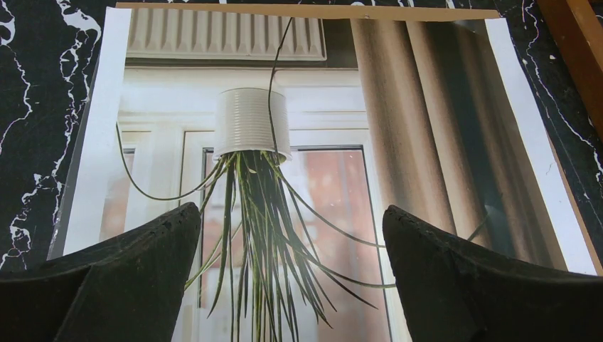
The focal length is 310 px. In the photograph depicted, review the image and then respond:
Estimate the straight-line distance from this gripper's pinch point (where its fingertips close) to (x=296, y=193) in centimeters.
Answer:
3.3

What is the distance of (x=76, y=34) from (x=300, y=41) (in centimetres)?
15.9

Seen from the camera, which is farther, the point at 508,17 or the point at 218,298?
the point at 508,17

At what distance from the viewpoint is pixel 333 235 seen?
17.5 cm

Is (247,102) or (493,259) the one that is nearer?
(493,259)

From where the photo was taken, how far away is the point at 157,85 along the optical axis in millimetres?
201

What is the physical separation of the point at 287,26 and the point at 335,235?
0.519 feet

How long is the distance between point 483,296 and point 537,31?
285 millimetres

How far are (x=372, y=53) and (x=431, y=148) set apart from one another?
0.083m

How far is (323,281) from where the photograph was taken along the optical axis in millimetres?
165

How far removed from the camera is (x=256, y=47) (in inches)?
8.75

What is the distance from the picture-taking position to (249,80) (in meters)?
0.211

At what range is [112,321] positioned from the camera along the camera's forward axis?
0.079 meters

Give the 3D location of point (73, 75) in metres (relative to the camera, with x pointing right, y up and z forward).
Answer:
(-0.148, 0.065, 0.202)

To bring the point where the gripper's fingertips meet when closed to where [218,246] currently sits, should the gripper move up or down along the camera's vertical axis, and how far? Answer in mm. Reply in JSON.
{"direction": "down", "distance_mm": 22}

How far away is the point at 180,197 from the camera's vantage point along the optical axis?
0.178m

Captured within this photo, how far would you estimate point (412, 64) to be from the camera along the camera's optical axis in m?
0.227

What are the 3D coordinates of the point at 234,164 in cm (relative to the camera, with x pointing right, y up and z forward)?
(-3.7, 0.6, 18.6)

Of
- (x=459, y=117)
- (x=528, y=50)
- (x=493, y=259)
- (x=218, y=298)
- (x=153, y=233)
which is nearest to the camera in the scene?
(x=493, y=259)

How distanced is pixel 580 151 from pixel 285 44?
22.4 centimetres

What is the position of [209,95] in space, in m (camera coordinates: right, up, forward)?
(-0.057, 0.052, 0.202)

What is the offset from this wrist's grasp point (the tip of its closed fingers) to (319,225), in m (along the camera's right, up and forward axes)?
(0.016, -0.012, 0.027)

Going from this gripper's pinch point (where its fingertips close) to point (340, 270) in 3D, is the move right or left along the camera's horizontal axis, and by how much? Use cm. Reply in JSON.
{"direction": "right", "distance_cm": 2.7}

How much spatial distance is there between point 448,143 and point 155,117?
0.629ft

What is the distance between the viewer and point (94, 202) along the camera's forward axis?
0.569ft

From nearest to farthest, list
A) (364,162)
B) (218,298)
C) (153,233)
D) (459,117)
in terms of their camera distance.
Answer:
(153,233)
(218,298)
(364,162)
(459,117)
